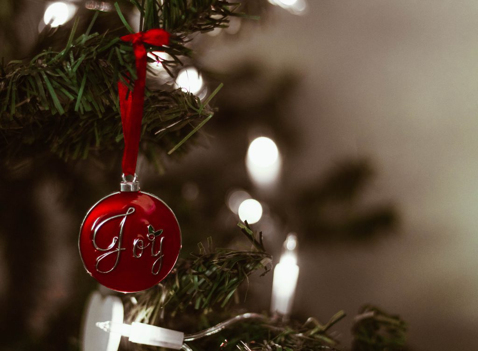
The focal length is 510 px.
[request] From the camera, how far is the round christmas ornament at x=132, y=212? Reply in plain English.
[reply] Approximately 10.5 inches.
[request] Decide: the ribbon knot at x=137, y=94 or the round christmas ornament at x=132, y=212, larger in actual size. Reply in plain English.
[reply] I think the round christmas ornament.
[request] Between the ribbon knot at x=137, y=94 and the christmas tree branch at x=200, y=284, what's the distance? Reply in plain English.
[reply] 4.2 inches or so.
